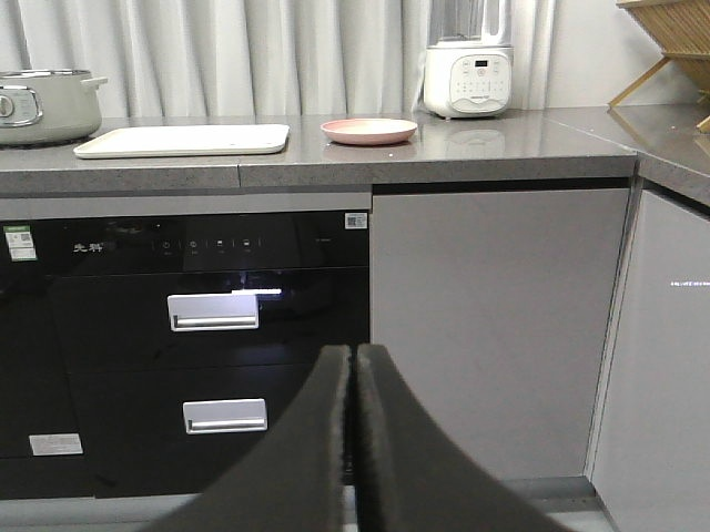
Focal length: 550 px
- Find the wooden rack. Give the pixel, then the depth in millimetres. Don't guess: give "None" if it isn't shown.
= [671, 34], 1307 mm
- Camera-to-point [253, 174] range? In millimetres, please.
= 927
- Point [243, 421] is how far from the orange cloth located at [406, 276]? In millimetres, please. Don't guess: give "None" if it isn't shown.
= None
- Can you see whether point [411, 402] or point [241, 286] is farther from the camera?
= point [241, 286]
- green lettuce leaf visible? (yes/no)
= no
